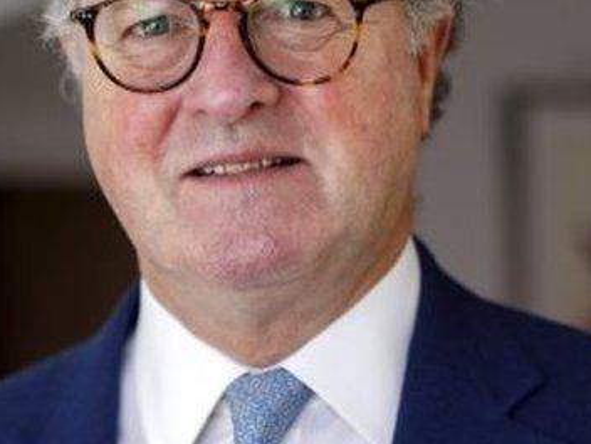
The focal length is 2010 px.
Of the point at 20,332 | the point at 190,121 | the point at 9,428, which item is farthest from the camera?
the point at 20,332

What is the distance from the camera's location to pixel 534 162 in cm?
565

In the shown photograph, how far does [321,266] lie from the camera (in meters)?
1.43

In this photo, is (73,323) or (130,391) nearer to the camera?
(130,391)

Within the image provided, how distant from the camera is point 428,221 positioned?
5.44 metres

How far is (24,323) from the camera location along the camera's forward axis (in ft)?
18.2

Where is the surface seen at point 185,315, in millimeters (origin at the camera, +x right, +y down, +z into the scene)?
(-84, 71, 1533)

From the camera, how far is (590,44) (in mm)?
5790

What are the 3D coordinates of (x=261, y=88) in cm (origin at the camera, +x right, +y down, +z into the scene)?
(-2, -9, 140)

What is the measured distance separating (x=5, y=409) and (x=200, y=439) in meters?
0.22

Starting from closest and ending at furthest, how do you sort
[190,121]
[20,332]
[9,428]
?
[190,121]
[9,428]
[20,332]

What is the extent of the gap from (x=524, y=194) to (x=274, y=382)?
420 centimetres

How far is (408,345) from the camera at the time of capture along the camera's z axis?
5.03 feet

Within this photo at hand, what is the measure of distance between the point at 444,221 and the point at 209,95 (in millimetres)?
4163

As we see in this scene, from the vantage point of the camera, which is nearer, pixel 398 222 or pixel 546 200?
pixel 398 222

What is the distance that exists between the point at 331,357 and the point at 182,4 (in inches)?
11.4

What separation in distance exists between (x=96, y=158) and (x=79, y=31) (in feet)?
0.37

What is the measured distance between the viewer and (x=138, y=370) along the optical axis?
1.63 meters

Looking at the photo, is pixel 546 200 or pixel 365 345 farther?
pixel 546 200

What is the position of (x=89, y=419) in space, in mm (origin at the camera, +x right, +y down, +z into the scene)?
(-164, 158, 1601)

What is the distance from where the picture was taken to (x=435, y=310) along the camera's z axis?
5.05 ft

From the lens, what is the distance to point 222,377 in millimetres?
1519

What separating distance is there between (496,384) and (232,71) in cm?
31
